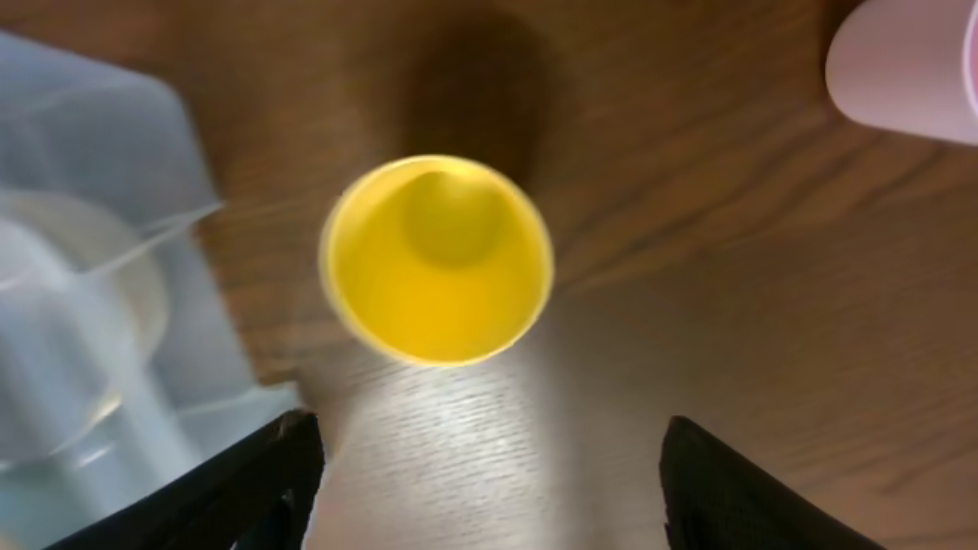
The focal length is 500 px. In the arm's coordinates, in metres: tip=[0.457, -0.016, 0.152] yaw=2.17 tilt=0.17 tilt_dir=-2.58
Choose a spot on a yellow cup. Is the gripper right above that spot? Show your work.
Yellow cup: pixel (436, 258)
Spot straight below the gripper: (484, 267)
Error right in the image ≈ -0.024 m
Error up in the image ≈ 0.001 m
Image right, in the arm's axes = (cos(yaw), sin(yaw)) = (cos(2.17), sin(2.17)) = (-0.564, 0.826)
Image up, in the arm's axes = (-sin(yaw), cos(yaw)) = (-0.826, -0.564)
Move = error right * image right + error up * image up = -0.024 * (-0.564, 0.826) + 0.001 * (-0.826, -0.564) = (0.013, -0.020) m
Goal = tip + move = (0.457, -0.016) + (0.013, -0.020) = (0.470, -0.036) m
Distance to move = sqrt(0.013^2 + (-0.020)^2) = 0.024 m
Lined up (within 0.02 m)? 0.024 >= 0.02, so no
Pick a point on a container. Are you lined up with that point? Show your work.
Container: pixel (92, 184)
Spot straight below the gripper: (484, 267)
Error right in the image ≈ -0.192 m
Error up in the image ≈ 0.039 m
Image right, in the arm's axes = (cos(yaw), sin(yaw)) = (cos(2.17), sin(2.17)) = (-0.564, 0.826)
Image up, in the arm's axes = (-sin(yaw), cos(yaw)) = (-0.826, -0.564)
Move = error right * image right + error up * image up = -0.192 * (-0.564, 0.826) + 0.039 * (-0.826, -0.564) = (0.076, -0.181) m
Goal = tip + move = (0.457, -0.016) + (0.076, -0.181) = (0.533, -0.197) m
Distance to move = sqrt(0.076^2 + (-0.181)^2) = 0.196 m
Lined up (within 0.02 m)? 0.196 >= 0.02, so no
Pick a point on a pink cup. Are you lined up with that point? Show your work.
Pink cup: pixel (909, 69)
Spot straight below the gripper: (484, 267)
Error right in the image ≈ 0.150 m
Error up in the image ≈ 0.083 m
Image right, in the arm's axes = (cos(yaw), sin(yaw)) = (cos(2.17), sin(2.17)) = (-0.564, 0.826)
Image up, in the arm's axes = (-sin(yaw), cos(yaw)) = (-0.826, -0.564)
Move = error right * image right + error up * image up = 0.150 * (-0.564, 0.826) + 0.083 * (-0.826, -0.564) = (-0.153, 0.077) m
Goal = tip + move = (0.457, -0.016) + (-0.153, 0.077) = (0.304, 0.061) m
Distance to move = sqrt((-0.153)^2 + 0.077^2) = 0.171 m
Lined up (within 0.02 m)? 0.171 >= 0.02, so no
